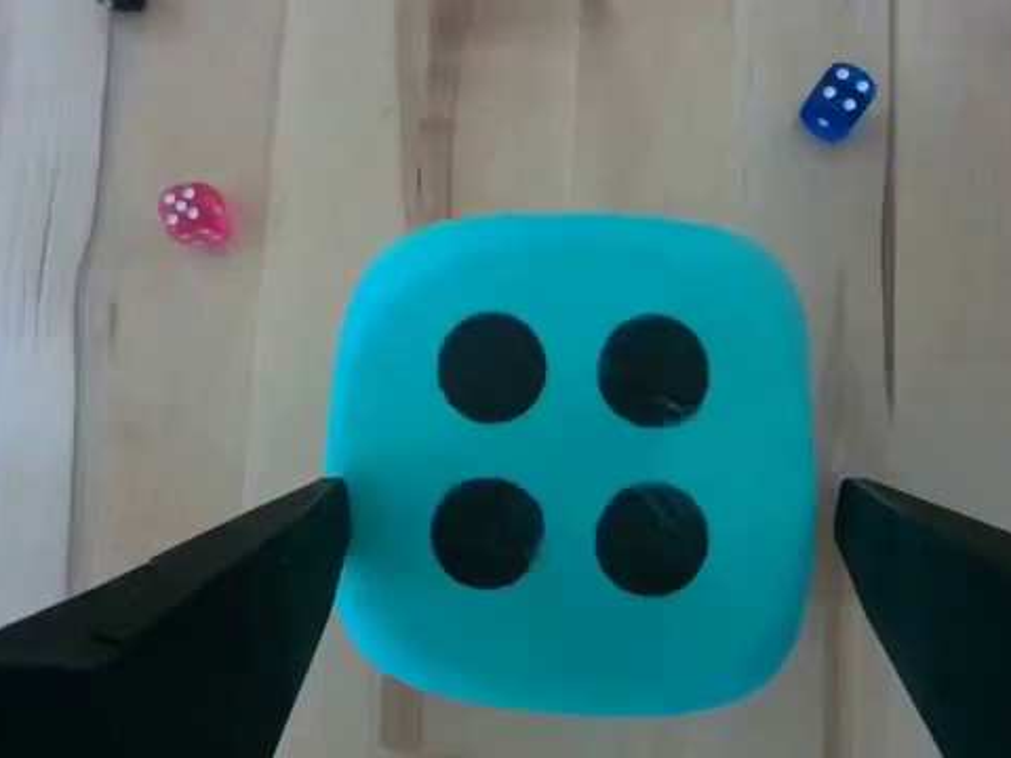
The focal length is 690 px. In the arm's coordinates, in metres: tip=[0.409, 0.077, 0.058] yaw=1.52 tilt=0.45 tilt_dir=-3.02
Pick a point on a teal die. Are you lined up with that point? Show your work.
Teal die: pixel (578, 455)
Spot straight below the gripper: (597, 504)
Gap right in the image ≈ -0.003 m
Gap up in the image ≈ 0.008 m
Image right, in the arm's axes = (cos(yaw), sin(yaw)) = (cos(1.52), sin(1.52)) = (0.051, 0.999)
Image up, in the arm's axes = (-sin(yaw), cos(yaw)) = (-0.999, 0.051)
Move = gap right · image right + gap up · image up = -0.003 · (0.051, 0.999) + 0.008 · (-0.999, 0.051) = (-0.008, -0.003) m
Target = tip + move = (0.409, 0.077) + (-0.008, -0.003) = (0.401, 0.074) m
Distance to move = √((-0.008)² + (-0.003)²) = 0.009 m
Lined up (within 0.02 m)? 0.009 < 0.02, so yes
